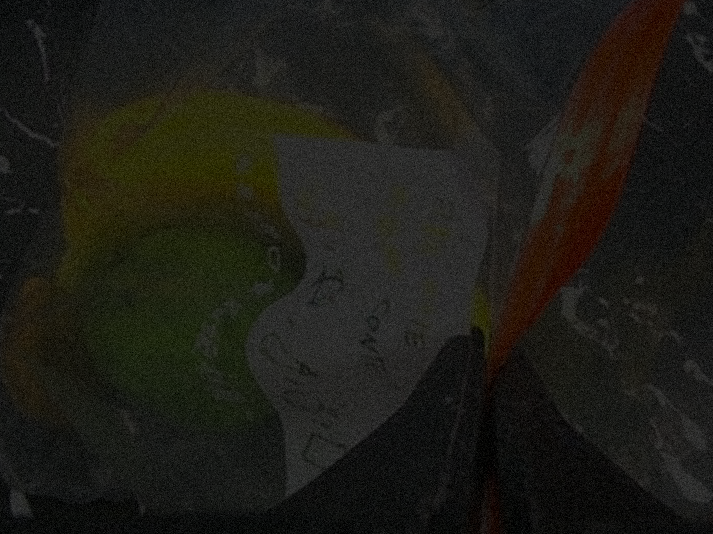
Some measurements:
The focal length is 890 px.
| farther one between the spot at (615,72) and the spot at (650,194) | The spot at (650,194) |
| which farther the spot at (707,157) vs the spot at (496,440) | The spot at (707,157) |
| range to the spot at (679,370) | 0.345 m |
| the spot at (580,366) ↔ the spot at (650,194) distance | 0.080 m |
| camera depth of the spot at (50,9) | 0.372 m |
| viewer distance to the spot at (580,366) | 0.345 m |
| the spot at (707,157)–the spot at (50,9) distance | 0.276 m |
